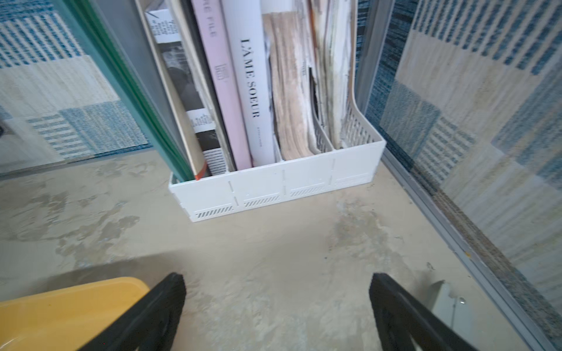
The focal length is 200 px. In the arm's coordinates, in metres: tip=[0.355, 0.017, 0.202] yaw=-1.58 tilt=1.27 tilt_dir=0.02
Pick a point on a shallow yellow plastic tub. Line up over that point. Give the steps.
Shallow yellow plastic tub: at (55, 319)
Going straight down, the gripper lands at: (290, 347)
Offset right in the image ≈ -0.294 m
Offset up in the image ≈ 0.022 m
Image right, in the arm's axes = (cos(yaw), sin(yaw)) = (cos(-1.58), sin(-1.58)) = (-0.009, -1.000)
Image up, in the arm's axes = (-sin(yaw), cos(yaw)) = (1.000, -0.009)
Move = offset right × image right + offset up × image up = -0.294 × (-0.009, -1.000) + 0.022 × (1.000, -0.009) = (0.025, 0.294) m
Goal = tip + move = (0.355, 0.017) + (0.025, 0.294) = (0.380, 0.311) m
Length of the move = √(0.025² + 0.294²) = 0.295 m
Lined up before moving (within 0.02 m)? 0.295 ≥ 0.02, so no
